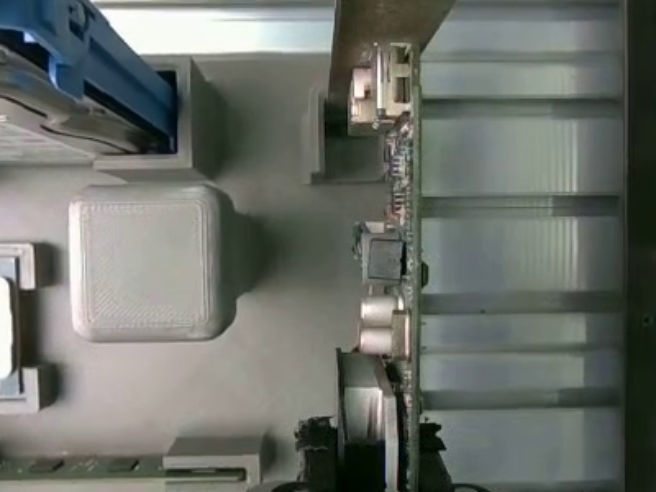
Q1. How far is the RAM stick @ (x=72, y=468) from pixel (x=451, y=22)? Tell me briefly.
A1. About 22.8cm apart.

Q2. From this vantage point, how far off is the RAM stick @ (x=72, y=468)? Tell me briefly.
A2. 24.2cm, roughly.

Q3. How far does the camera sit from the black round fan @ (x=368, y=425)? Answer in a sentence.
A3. It's about 13.2cm away.

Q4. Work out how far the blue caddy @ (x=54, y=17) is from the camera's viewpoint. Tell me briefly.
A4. Around 11.7cm.

